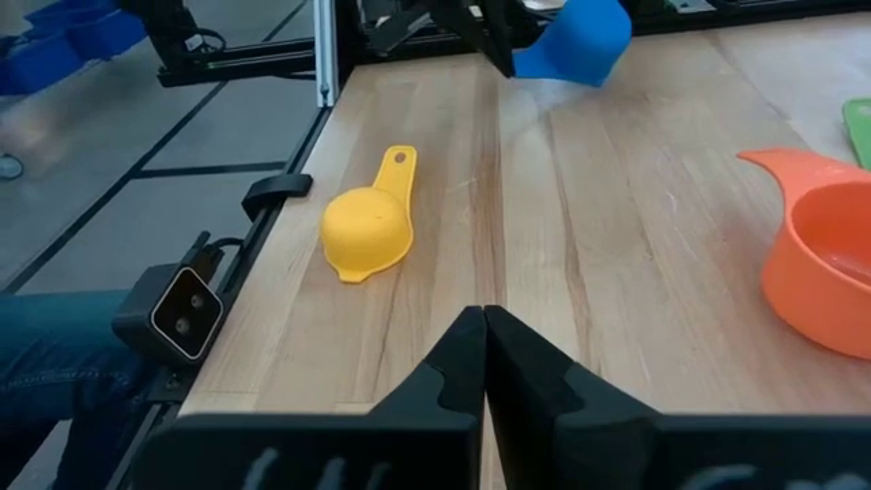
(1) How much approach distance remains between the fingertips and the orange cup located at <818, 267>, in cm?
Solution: 7.9 centimetres
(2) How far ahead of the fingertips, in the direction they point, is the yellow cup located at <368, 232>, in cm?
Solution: 17.5 centimetres
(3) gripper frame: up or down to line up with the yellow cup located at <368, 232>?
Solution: down
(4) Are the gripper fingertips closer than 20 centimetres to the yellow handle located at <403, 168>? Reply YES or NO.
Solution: NO
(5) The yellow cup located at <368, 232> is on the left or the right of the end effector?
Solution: left
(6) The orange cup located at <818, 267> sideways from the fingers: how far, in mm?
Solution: 155 millimetres to the right
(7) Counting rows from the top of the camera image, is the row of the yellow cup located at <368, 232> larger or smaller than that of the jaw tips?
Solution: smaller
